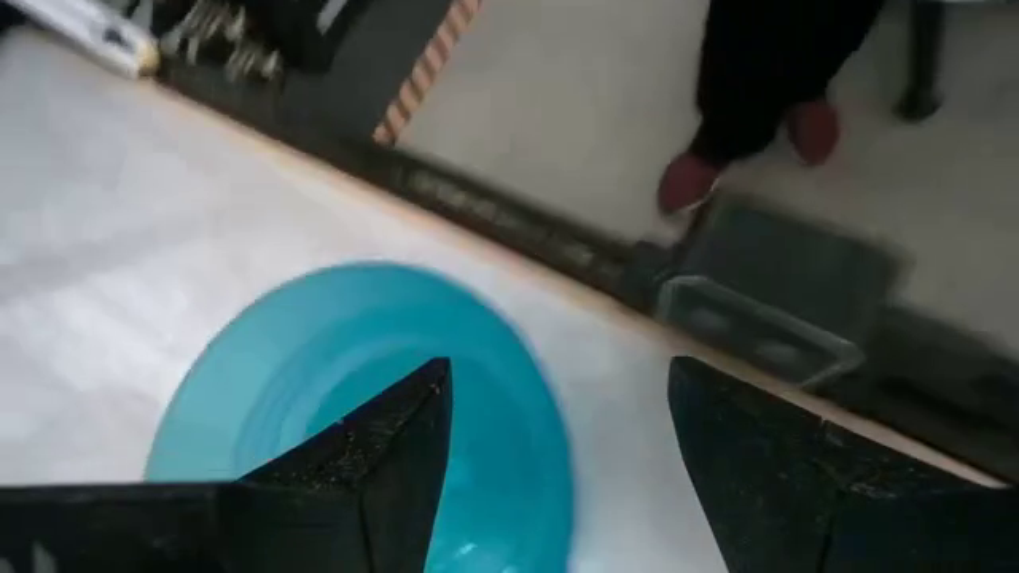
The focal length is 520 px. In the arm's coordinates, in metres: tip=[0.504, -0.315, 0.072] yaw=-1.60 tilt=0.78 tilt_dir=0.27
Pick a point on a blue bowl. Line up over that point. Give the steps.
Blue bowl: pixel (347, 327)
Spot straight below the gripper: (605, 426)
Gap right in the image: about -0.094 m
Gap up in the image: about 0.038 m
Image right, in the arm's axes = (cos(yaw), sin(yaw)) = (cos(-1.60), sin(-1.60)) = (-0.029, -1.000)
Image up, in the arm's axes = (-sin(yaw), cos(yaw)) = (1.000, -0.029)
Move = gap right * image right + gap up * image up = -0.094 * (-0.029, -1.000) + 0.038 * (1.000, -0.029) = (0.041, 0.093) m
New position = tip + move = (0.504, -0.315) + (0.041, 0.093) = (0.545, -0.222) m
Length of the move = sqrt(0.041^2 + 0.093^2) = 0.102 m
Lined up to begin with (within 0.02 m)? 0.102 >= 0.02, so no
